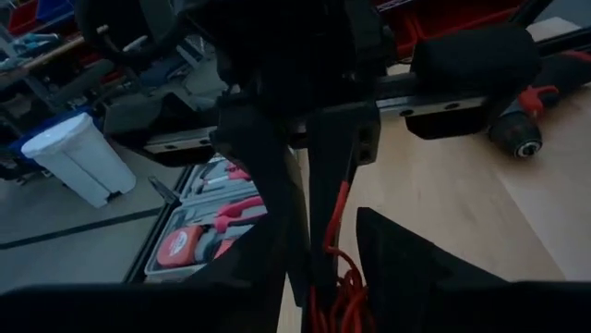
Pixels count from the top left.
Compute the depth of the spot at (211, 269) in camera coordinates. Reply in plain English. I'd estimate 0.06 m.
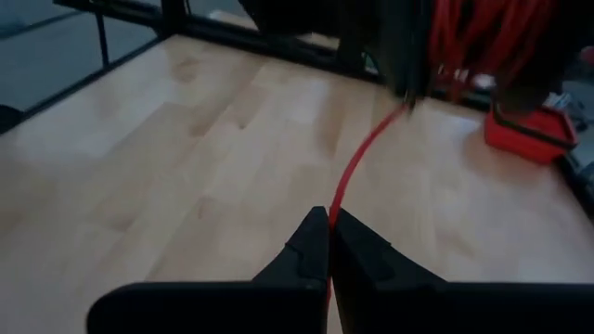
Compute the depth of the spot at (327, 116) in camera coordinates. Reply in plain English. I'd estimate 0.47 m.
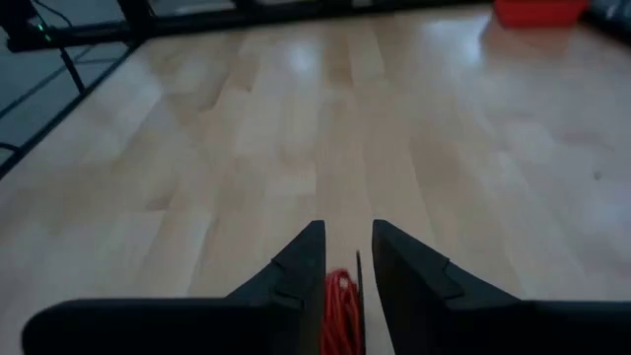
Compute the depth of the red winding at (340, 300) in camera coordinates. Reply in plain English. I'd estimate 0.19 m.
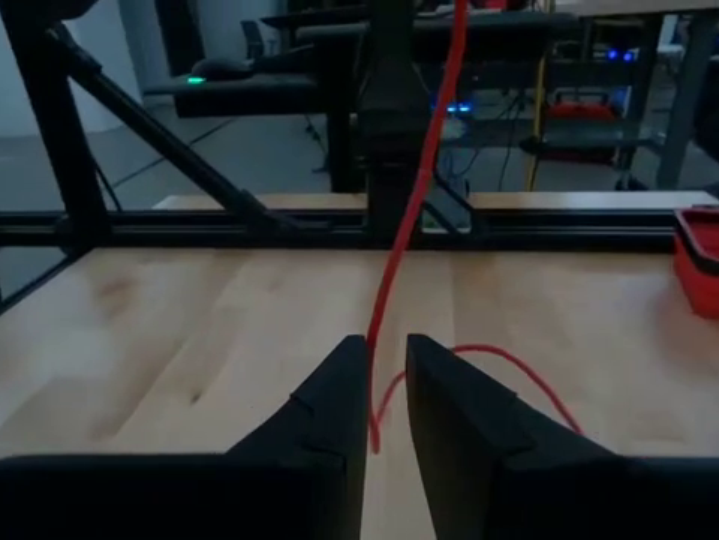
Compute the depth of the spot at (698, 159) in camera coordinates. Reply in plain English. I'd estimate 2.68 m.
